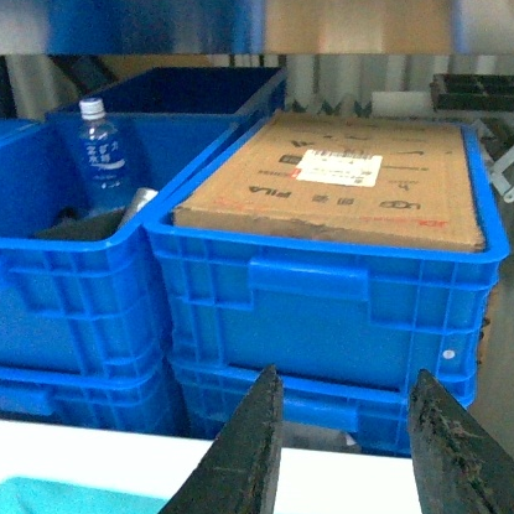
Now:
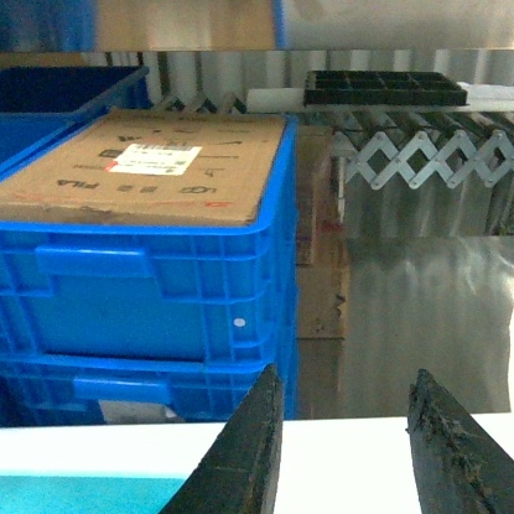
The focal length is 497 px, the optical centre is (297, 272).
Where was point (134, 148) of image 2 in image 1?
[311, 154]
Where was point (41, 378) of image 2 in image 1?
[221, 390]
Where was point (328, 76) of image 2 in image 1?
[457, 80]
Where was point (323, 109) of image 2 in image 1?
[455, 115]
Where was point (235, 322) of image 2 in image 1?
[444, 354]
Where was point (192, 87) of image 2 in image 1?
[310, 88]
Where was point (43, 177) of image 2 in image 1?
[234, 183]
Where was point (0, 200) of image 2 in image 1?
[206, 206]
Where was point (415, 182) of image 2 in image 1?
out of view
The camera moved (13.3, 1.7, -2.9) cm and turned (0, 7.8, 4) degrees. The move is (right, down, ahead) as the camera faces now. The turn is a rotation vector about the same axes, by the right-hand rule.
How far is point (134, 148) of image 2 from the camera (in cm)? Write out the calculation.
Match in image 1: (311, 154)
Lens distortion: small
With the camera's turn undone = (311, 154) rotated by (0, -7.8, -4) degrees = (235, 155)
Shift in x = 235 - 134 = 101 px
Pixels from centre = 235 - 297 = -62 px
Depth = (focal length × move right - pixels from centre × move ahead) / shift = (497 × 13.3 - (-62) × (-2.9)) / 101 = (6610.1 - 179.8) / 101 = 6430.3 / 101 = 63.7 cm
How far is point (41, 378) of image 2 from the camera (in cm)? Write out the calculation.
Match in image 1: (221, 390)
Lens distortion: small
With the camera's turn undone = (221, 390) rotated by (0, -7.8, -4) degrees = (159, 401)
Shift in x = 159 - 41 = 118 px
Pixels from centre = 159 - 297 = -138 px
Depth = (focal length × move right - pixels from centre × move ahead) / shift = (497 × 13.3 - (-138) × (-2.9)) / 118 = (6610.1 - 400.2) / 118 = 6209.9 / 118 = 52.6 cm
